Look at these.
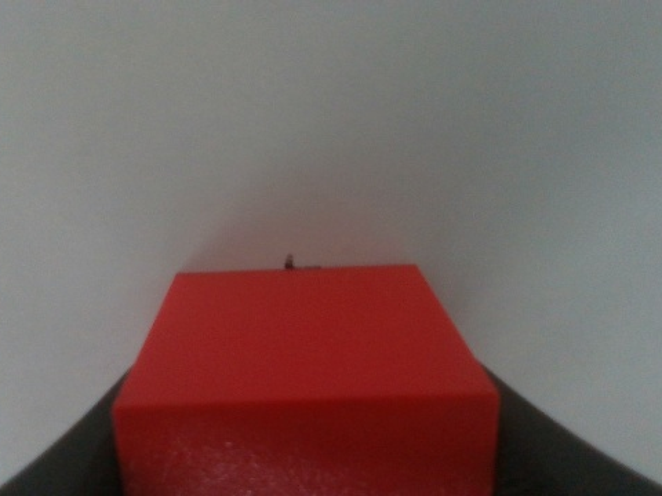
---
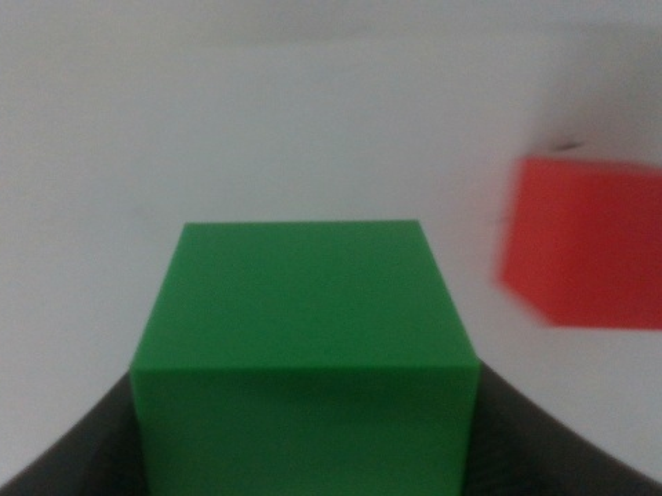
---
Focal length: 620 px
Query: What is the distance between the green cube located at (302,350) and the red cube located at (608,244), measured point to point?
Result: approximately 11.7 cm
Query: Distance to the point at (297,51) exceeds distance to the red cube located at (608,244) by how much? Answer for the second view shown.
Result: approximately 3.9 cm
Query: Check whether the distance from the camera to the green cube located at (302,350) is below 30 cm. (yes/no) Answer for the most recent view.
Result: yes
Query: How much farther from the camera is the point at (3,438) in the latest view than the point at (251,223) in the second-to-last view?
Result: 12.0 cm
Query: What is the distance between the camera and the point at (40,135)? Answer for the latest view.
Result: approximately 22.0 cm
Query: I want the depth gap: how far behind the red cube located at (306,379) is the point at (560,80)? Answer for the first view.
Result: approximately 3.8 cm
